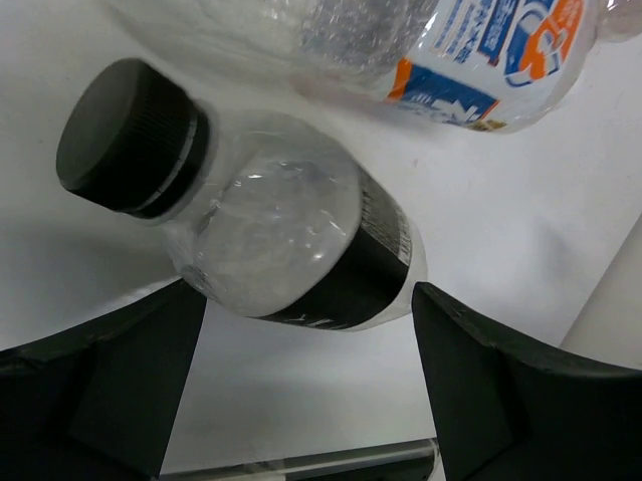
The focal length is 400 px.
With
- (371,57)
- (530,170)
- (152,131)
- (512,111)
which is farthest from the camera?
(530,170)

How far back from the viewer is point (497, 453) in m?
0.074

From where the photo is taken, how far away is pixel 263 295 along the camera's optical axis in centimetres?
10.7

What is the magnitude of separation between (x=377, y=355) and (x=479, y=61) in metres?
0.195

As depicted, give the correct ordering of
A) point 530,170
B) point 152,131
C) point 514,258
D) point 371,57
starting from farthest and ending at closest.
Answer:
point 514,258
point 530,170
point 371,57
point 152,131

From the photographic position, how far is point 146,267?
0.479 ft

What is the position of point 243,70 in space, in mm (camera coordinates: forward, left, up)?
(139, 27, 60)

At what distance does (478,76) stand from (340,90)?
0.063 m

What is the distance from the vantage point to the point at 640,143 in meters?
0.391

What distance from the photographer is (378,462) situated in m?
0.317

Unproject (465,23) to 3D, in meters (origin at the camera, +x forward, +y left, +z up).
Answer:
(0.104, -0.038, 0.058)

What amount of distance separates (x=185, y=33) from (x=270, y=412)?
189 mm

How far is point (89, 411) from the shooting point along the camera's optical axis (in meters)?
0.078

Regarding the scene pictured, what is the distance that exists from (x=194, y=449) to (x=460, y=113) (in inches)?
7.75

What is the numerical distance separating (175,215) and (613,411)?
0.089 metres

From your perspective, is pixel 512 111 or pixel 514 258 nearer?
pixel 512 111

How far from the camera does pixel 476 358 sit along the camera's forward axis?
84 millimetres

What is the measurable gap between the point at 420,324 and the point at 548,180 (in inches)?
9.29

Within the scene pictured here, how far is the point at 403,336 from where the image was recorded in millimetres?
271

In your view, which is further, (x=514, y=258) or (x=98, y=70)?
(x=514, y=258)

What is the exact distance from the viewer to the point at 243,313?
0.113 metres

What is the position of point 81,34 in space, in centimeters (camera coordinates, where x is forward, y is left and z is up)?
(11.0, 6.7, 5.8)
